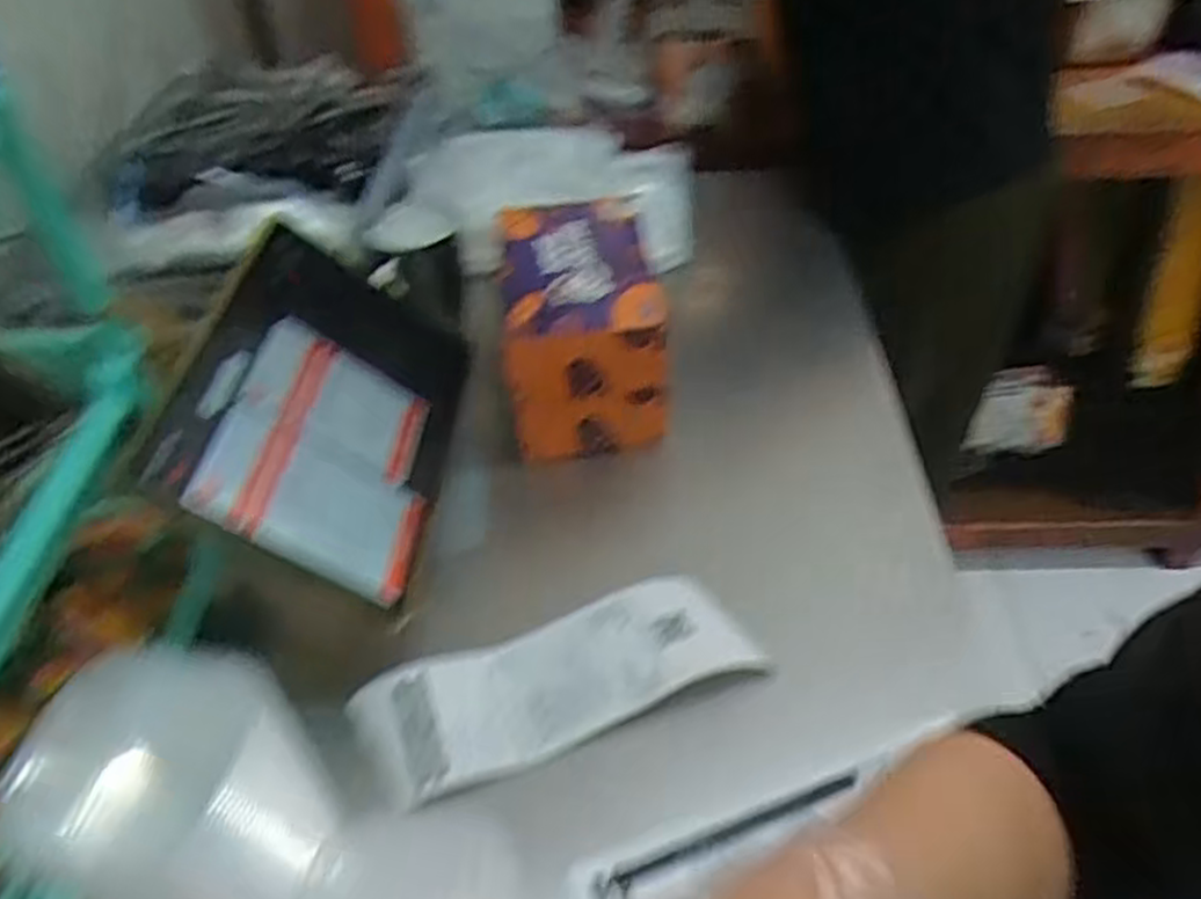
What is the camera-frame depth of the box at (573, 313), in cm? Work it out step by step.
Edges: (576, 201), (603, 454)
True size parallel to the image plane: about 19.5 cm
Apparent size = sqrt((603 - 576)^2 + (454 - 201)^2) = 254 px
Focal length: about 890 px
Distance from the camera = focal length * true size / apparent size = 890 * 19.5 / 254 = 68.3 cm
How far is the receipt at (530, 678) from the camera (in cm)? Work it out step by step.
Edges: (365, 756), (740, 625)
True size parallel to the image plane: about 22.9 cm
Apparent size = sqrt((740 - 365)^2 + (756 - 625)^2) = 397 px
Distance from the camera = focal length * true size / apparent size = 890 * 22.9 / 397 = 51.3 cm
